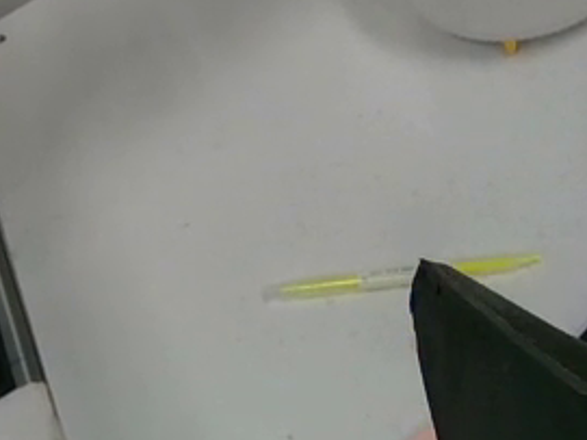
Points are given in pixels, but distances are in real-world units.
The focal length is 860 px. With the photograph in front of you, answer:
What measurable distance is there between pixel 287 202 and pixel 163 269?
0.281 ft

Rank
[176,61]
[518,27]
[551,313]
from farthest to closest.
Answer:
1. [176,61]
2. [518,27]
3. [551,313]

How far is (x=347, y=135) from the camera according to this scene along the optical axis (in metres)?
0.539

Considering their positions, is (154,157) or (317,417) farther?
(154,157)

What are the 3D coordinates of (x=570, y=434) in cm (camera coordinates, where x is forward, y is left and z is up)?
(9.2, -2.8, -2.2)

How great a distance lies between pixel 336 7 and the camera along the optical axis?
610 millimetres

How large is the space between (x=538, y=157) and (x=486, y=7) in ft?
0.301

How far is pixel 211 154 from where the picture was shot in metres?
0.564

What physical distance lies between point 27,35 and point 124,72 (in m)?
0.129

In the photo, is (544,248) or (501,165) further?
(501,165)

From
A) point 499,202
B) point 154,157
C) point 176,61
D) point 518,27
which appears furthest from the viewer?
point 176,61

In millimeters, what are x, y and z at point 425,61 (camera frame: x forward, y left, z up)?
(554, -83, 101)

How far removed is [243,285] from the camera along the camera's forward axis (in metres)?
0.498

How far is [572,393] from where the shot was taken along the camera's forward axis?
0.304 ft

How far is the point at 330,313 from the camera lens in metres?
0.470

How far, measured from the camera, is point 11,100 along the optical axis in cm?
66.5

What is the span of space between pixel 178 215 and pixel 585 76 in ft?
0.839

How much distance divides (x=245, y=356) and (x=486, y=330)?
0.362m

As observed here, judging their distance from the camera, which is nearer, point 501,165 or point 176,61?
point 501,165

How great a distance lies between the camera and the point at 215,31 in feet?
2.084

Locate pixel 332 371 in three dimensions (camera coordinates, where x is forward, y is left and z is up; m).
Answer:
(0.450, -0.019, -0.078)

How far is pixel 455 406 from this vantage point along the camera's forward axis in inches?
5.14

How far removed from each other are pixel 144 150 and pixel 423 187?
0.199 metres
